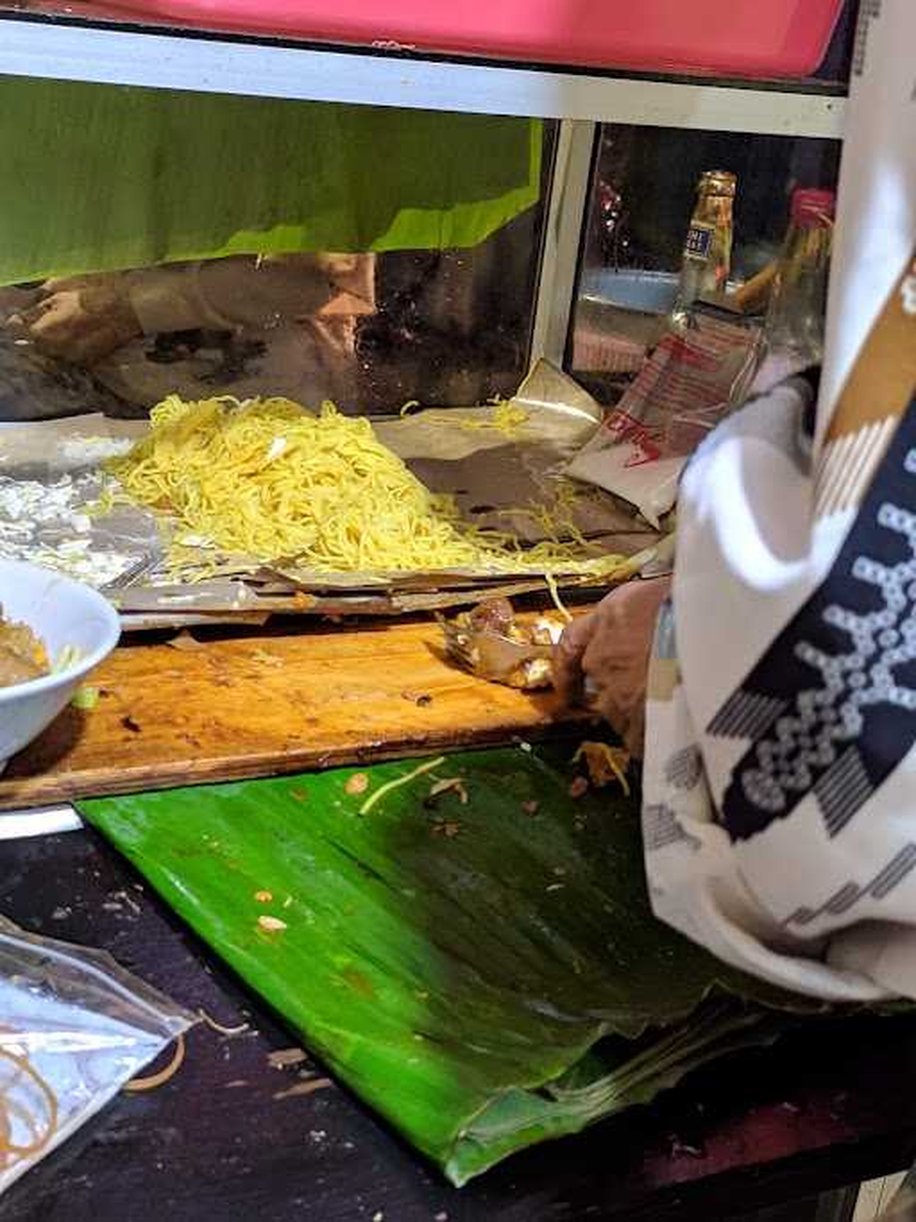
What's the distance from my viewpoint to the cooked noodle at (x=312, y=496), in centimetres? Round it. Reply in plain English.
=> In this image, the depth of the cooked noodle at (x=312, y=496) is roughly 147 cm.
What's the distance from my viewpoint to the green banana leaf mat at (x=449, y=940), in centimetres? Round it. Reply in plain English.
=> In this image, the depth of the green banana leaf mat at (x=449, y=940) is roughly 105 cm.
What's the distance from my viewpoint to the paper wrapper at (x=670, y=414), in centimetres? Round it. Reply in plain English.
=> In this image, the depth of the paper wrapper at (x=670, y=414) is roughly 157 cm.
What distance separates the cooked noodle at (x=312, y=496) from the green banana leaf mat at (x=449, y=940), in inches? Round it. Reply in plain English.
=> The distance of the cooked noodle at (x=312, y=496) from the green banana leaf mat at (x=449, y=940) is about 19 in.
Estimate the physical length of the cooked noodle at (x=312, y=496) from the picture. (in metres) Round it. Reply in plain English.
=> Measured along its longest side, the cooked noodle at (x=312, y=496) is about 0.33 m.
